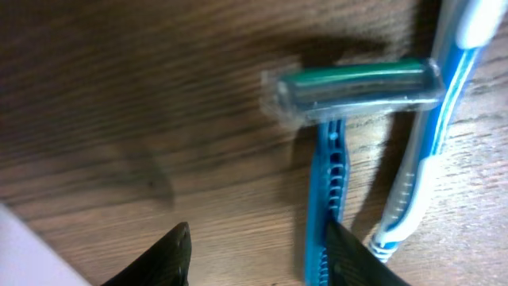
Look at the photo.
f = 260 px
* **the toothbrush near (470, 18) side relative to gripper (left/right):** right
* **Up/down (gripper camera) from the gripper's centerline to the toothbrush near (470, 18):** up
